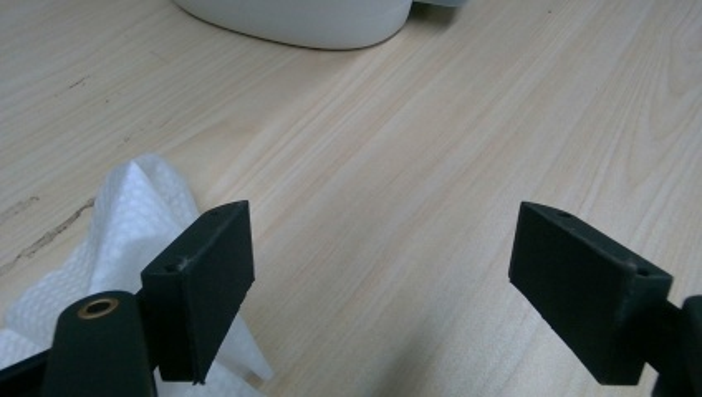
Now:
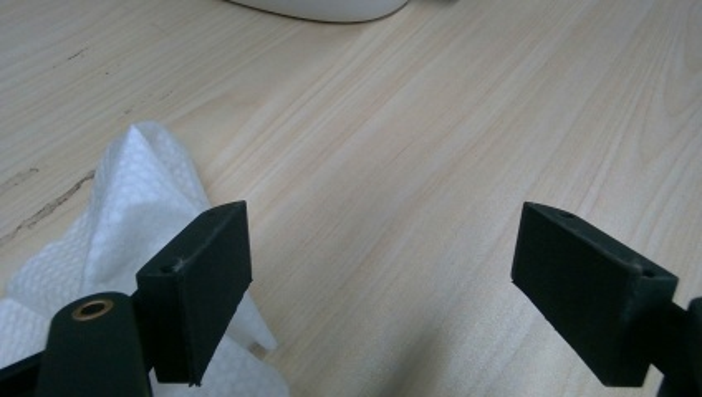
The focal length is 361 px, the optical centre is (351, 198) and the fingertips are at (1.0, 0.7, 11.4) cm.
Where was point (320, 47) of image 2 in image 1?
[315, 74]
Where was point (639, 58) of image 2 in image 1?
[625, 83]
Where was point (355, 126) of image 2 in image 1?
[350, 152]
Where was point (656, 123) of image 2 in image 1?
[641, 148]
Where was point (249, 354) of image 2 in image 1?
[245, 384]
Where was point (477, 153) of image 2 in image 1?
[469, 178]
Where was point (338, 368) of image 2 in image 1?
[333, 396]
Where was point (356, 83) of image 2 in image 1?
[351, 110]
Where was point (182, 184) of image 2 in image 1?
[181, 214]
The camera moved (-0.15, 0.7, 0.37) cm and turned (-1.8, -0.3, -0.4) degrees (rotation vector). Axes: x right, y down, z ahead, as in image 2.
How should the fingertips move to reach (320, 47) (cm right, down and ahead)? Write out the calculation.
Same point in image 1: (315, 74)
Lens distortion: small
With the camera's turn undone = (315, 74) rotated by (1.8, 0.3, 0.4) degrees = (317, 61)
Shift in y = 61 - 47 = 14 px
Pixels from centre = 61 - 198 = -137 px
Depth = (focal length · move down - pixels from centre · move ahead) / shift = (361 · 0.7 - (-137) · 0.37) / 14 = (252.7 - (-50.69)) / 14 = 303.39 / 14 = 21.7 cm
Right of the camera = (x - centre x) · depth / focal length = (320 - 351) · 21.7 / 361 = -1.9 cm
Down from the camera = (y - centre y) · depth / focal length = (47 - 198) · 21.7 / 361 = -9.1 cm
From the fingertips = (right, down, depth) - fingertips = (-1.9, -9.1, 21.7) - (1.0, 0.7, 11.4) = (-2.9, -9.8, 10.3) cm
Would closing now pinch that exact spot? no
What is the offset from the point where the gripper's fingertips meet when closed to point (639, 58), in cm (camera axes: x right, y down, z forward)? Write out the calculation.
Same point in image 1: (625, 83)
Lens distortion: small
With the camera's turn undone = (625, 83) rotated by (1.8, 0.3, 0.4) degrees = (632, 72)
Shift in y = 72 - 58 = 14 px
Pixels from centre = 72 - 198 = -126 px
Depth = (focal length · move down - pixels from centre · move ahead) / shift = (361 · 0.7 - (-126) · 0.37) / 14 = (252.7 - (-46.62)) / 14 = 299.32 / 14 = 21.4 cm
Right of the camera ≈ 17.3 cm
Down from the camera ≈ -8.4 cm
From the fingertips = (right, down, depth) - fingertips = (17.3, -8.4, 21.4) - (1.0, 0.7, 11.4) = (16.3, -9.1, 10.0) cm
Would closing now pinch that exact spot? no
